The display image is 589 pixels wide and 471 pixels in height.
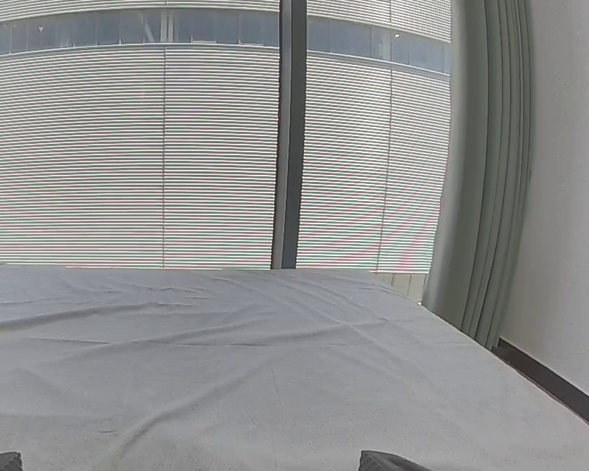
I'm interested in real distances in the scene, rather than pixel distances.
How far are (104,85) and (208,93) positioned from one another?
43.2 centimetres

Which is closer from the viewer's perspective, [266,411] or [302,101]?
[266,411]

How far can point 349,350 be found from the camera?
83.6cm

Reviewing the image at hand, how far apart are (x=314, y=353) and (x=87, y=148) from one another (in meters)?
1.207

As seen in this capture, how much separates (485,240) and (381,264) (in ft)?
1.634

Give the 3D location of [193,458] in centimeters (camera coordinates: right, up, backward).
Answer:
(-12.3, -30.2, -42.5)

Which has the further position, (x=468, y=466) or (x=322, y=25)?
(x=322, y=25)

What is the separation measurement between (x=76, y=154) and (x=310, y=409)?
1331 mm

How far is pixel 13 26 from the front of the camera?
3.718 feet

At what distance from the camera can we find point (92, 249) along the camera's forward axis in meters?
1.391

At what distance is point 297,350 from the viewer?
803 mm

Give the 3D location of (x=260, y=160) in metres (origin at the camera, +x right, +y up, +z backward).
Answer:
(-0.139, 0.324, -1.576)

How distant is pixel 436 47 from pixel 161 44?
1.229 metres

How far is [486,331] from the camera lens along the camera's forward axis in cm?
173.4

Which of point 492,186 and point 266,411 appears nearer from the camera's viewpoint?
point 266,411

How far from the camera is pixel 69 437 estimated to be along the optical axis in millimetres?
409

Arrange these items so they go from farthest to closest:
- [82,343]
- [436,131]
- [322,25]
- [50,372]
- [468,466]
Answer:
1. [436,131]
2. [322,25]
3. [82,343]
4. [50,372]
5. [468,466]

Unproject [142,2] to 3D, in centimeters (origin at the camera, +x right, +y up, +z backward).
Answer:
(-57.1, 99.9, -130.8)

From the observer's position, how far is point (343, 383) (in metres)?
0.683

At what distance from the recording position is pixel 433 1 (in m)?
1.604

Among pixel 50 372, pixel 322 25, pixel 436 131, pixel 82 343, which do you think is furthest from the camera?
pixel 436 131

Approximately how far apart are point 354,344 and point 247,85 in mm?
1144

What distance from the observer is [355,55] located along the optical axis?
1.534m
